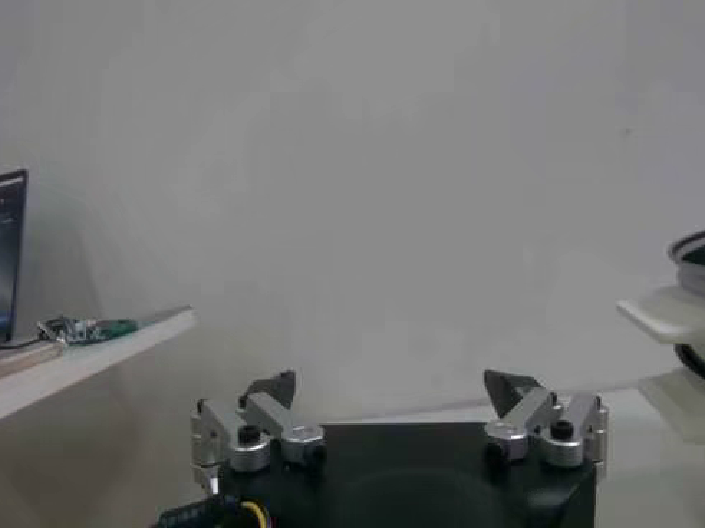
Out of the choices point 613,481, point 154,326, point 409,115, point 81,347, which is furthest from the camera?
point 409,115

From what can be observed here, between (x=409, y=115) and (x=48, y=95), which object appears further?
(x=48, y=95)

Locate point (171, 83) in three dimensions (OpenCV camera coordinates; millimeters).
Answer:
(-264, -263, 696)

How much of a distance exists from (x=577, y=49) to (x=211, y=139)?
50.1cm

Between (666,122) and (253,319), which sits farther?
(253,319)

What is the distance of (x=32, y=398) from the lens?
0.386 metres

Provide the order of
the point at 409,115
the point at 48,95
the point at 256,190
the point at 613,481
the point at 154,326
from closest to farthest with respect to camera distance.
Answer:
1. the point at 613,481
2. the point at 154,326
3. the point at 409,115
4. the point at 256,190
5. the point at 48,95

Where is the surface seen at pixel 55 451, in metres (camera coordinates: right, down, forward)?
(-0.524, 0.330, 0.837)

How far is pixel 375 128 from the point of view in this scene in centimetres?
63.4

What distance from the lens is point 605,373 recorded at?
0.609 meters

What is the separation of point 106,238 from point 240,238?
0.758 feet

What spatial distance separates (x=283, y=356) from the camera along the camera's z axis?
0.712 meters

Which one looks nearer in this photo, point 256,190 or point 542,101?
point 542,101

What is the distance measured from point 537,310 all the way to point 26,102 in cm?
83.9

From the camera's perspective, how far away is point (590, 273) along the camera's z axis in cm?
59.3

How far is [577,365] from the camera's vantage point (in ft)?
2.017

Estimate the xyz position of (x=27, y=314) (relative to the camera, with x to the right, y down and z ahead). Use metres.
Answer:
(-0.551, 0.086, 0.809)

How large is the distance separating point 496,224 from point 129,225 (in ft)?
1.807

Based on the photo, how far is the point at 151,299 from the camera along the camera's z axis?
0.752 meters

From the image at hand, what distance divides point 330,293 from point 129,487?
1.658ft

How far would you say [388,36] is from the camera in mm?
614

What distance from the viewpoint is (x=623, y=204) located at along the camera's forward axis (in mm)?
572
